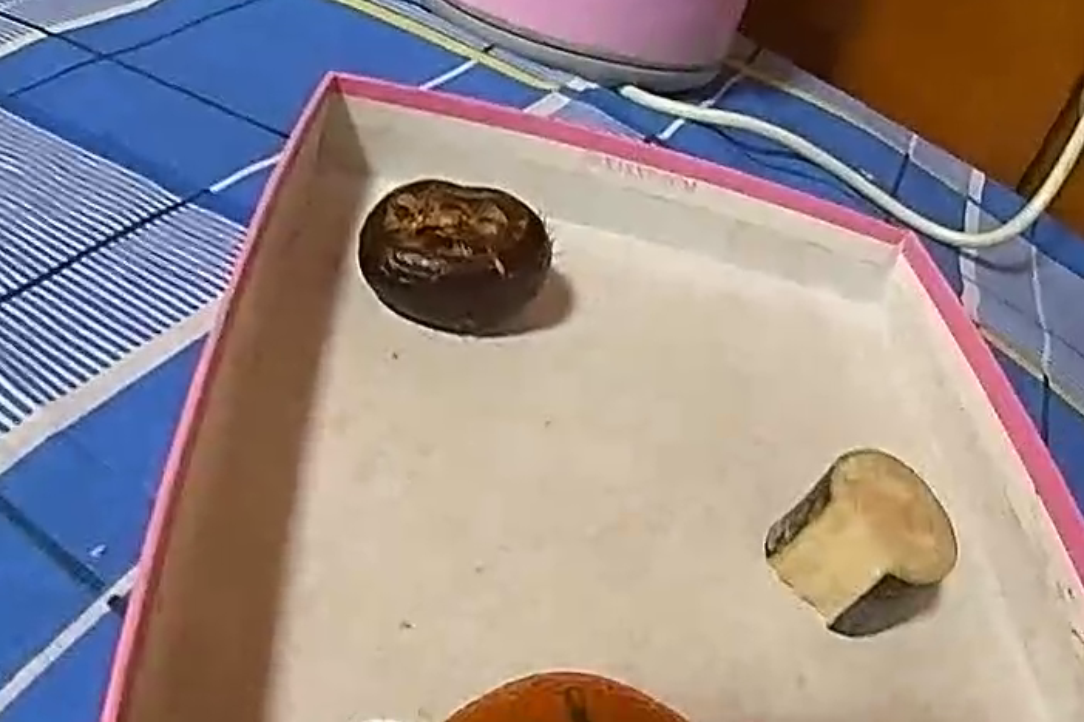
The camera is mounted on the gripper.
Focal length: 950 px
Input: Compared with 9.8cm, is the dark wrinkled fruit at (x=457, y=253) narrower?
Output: yes
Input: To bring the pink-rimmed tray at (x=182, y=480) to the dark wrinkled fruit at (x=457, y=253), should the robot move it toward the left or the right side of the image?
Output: right
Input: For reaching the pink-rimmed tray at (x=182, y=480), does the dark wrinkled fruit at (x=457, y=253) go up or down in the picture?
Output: down
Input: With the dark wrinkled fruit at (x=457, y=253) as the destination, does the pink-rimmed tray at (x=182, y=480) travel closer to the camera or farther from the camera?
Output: farther
